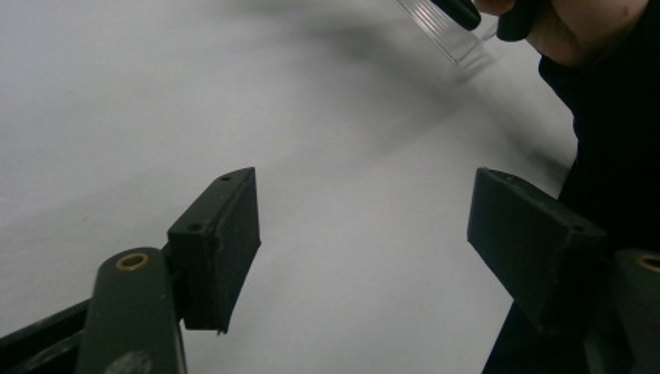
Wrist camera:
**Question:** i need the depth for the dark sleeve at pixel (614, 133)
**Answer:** The dark sleeve at pixel (614, 133) sits about 27.5 centimeters away.

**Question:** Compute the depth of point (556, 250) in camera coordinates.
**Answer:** The depth is 7.3 centimeters.

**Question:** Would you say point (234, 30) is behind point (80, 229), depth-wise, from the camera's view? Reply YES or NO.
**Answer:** YES

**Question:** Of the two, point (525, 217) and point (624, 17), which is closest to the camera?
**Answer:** Point (525, 217).

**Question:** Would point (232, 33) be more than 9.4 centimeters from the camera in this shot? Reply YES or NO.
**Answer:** YES

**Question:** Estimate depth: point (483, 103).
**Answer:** That's 34.6 centimeters.

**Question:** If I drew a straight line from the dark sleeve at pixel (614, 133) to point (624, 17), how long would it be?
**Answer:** The distance is about 9.2 centimeters.

